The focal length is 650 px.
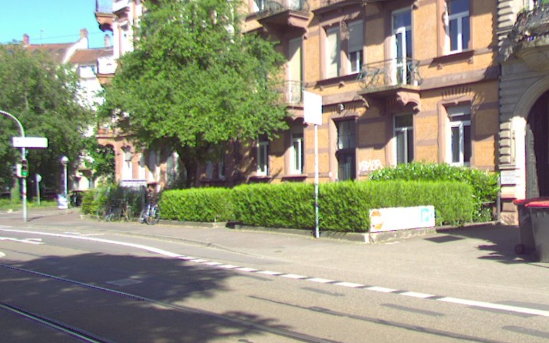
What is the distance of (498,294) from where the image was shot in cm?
914

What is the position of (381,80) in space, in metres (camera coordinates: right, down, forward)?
(3.92, -3.24, 23.37)

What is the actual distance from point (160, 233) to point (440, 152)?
10.8m

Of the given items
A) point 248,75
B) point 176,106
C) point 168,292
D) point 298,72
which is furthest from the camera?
point 298,72

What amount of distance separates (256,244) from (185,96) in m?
7.92

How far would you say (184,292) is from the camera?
34.1 ft

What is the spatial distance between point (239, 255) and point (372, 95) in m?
8.47

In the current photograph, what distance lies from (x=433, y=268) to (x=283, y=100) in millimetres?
17010

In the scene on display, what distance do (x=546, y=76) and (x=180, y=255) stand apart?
1112 cm

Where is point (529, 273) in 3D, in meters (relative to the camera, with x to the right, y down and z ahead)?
(4.37, 1.71, 10.59)

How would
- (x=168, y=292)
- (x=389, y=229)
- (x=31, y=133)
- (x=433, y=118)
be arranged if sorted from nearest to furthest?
1. (x=168, y=292)
2. (x=389, y=229)
3. (x=433, y=118)
4. (x=31, y=133)

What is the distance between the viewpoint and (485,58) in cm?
1957

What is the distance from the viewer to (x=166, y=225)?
26.2 meters

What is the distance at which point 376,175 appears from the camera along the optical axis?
2195cm

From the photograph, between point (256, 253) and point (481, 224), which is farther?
point (481, 224)

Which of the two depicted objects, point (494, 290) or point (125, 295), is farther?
point (125, 295)

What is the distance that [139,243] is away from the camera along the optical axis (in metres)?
21.9

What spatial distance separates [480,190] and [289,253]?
6693 millimetres

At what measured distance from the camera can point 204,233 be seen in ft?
75.4

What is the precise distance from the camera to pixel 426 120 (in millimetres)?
21589

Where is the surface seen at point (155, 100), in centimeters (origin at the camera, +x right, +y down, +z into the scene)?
(-409, -246, 2425)

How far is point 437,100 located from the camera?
21.2m

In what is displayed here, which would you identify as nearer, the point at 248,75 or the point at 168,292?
the point at 168,292
